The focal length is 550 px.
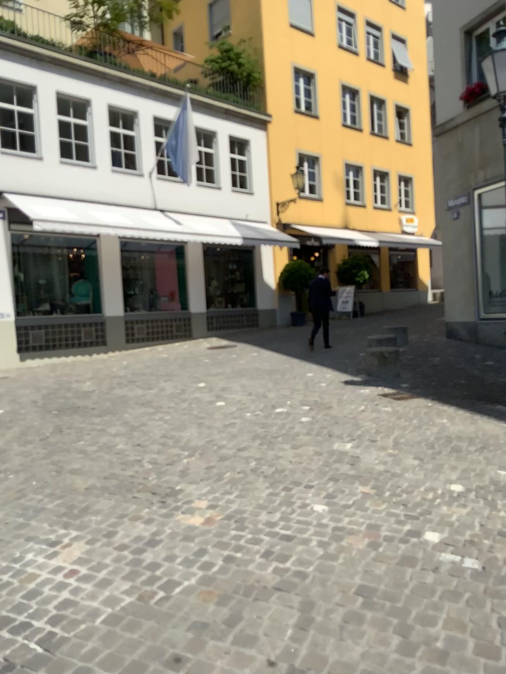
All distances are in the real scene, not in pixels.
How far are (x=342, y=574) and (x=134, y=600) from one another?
101 centimetres

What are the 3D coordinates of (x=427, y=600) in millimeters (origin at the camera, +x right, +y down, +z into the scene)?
(781, 1199, 2498)

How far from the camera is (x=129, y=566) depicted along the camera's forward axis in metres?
2.92

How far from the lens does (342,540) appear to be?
3080 millimetres

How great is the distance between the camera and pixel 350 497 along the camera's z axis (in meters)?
3.63

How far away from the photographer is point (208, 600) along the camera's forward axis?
2.57 meters

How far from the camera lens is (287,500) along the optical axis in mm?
3654

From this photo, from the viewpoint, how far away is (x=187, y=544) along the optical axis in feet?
10.3

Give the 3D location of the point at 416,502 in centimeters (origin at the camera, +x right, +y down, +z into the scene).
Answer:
(103, 106, 350)

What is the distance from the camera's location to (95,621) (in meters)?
2.47

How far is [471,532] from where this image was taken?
10.2ft

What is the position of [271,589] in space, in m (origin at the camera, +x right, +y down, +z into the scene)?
(0.08, 1.21, 2.63)

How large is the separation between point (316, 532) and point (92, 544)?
129cm

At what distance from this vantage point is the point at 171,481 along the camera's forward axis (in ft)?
13.5
